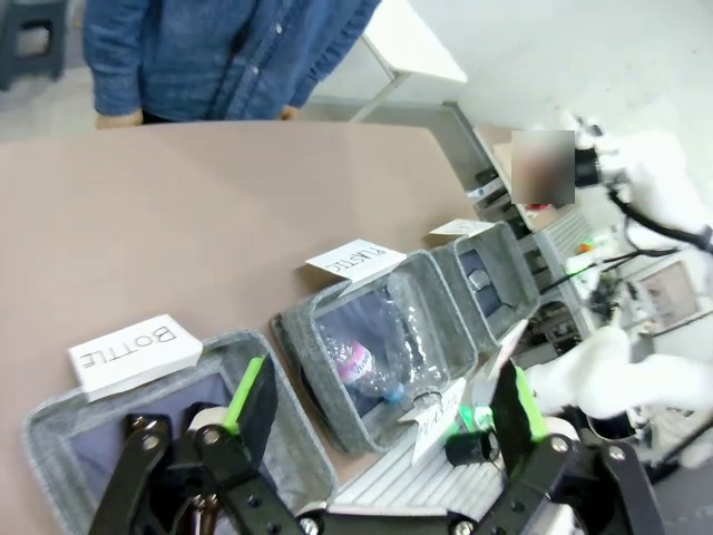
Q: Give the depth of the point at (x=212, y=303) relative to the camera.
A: 51.0 cm.
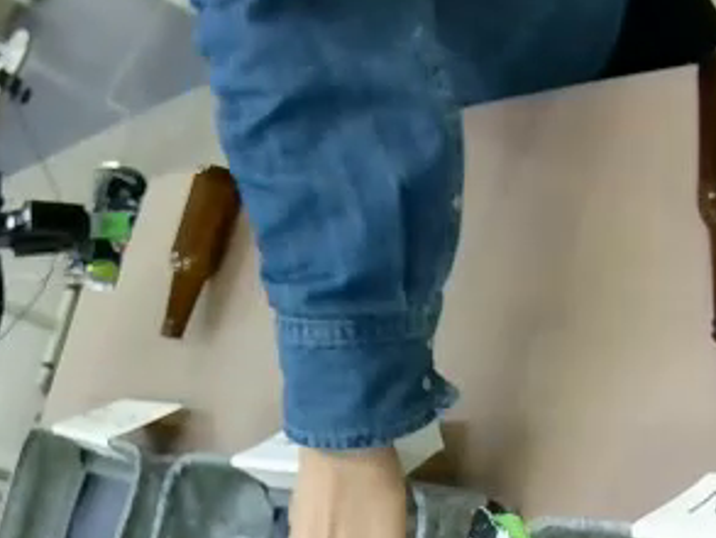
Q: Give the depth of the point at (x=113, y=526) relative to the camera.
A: 90.7 cm.
